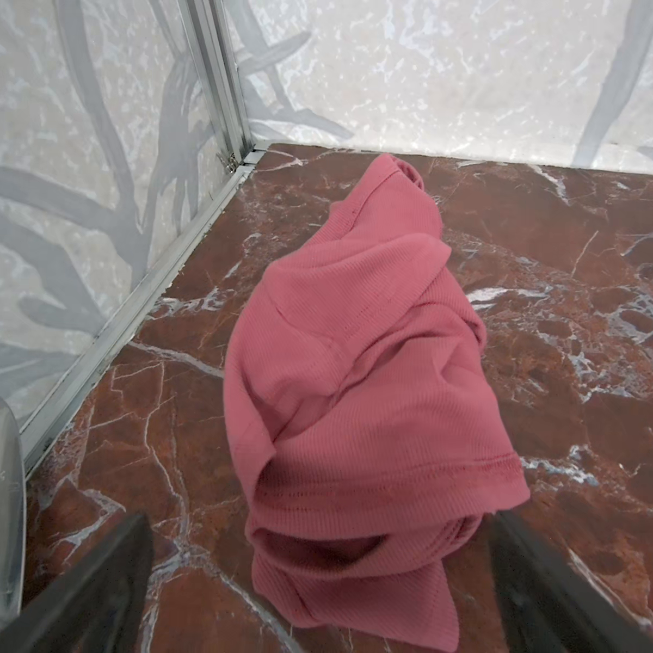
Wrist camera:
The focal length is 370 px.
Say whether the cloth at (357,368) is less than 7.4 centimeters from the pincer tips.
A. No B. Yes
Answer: A. No
